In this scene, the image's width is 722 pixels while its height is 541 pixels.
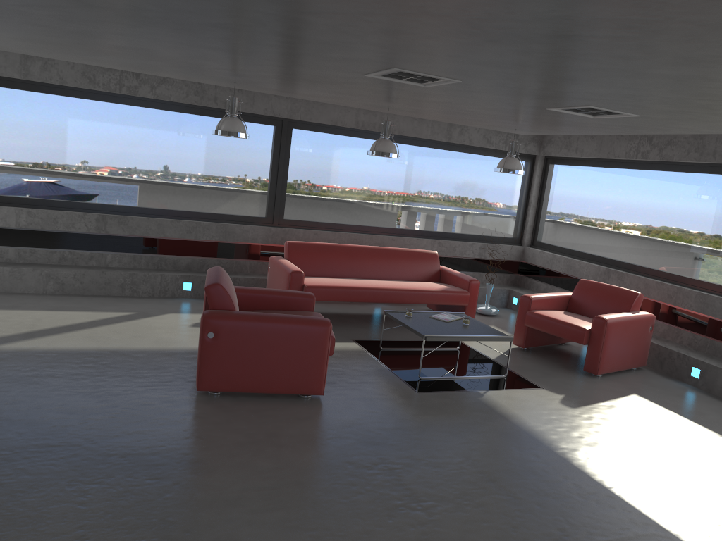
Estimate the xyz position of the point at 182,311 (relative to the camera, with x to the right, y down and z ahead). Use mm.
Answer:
(-2112, 487, 7388)

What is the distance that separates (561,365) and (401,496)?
3.84m

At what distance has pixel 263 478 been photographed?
12.4ft

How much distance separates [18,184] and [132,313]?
224 centimetres

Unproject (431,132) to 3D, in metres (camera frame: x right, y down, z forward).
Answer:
(1.04, -2.05, 9.29)

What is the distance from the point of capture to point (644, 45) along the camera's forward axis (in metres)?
2.95

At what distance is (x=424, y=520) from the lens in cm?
354

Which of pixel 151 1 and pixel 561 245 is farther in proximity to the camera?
pixel 561 245

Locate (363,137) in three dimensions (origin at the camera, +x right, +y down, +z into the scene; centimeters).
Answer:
(4, -192, 901)

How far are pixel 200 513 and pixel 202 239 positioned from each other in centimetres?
544

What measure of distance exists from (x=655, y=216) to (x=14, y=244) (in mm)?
8044

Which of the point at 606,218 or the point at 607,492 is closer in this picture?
the point at 607,492

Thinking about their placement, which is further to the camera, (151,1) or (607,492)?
(607,492)

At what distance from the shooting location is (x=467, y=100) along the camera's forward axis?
18.8ft

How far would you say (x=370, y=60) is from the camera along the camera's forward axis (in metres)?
4.25

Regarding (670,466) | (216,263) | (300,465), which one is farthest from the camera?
(216,263)

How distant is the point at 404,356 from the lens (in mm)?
6688

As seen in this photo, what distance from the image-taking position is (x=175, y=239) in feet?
27.0

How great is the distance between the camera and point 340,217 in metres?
9.18

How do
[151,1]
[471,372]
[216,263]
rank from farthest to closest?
[216,263] > [471,372] > [151,1]

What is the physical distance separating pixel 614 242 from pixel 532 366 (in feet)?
9.60

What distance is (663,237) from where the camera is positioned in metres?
8.02

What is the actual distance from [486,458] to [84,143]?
6.16 meters
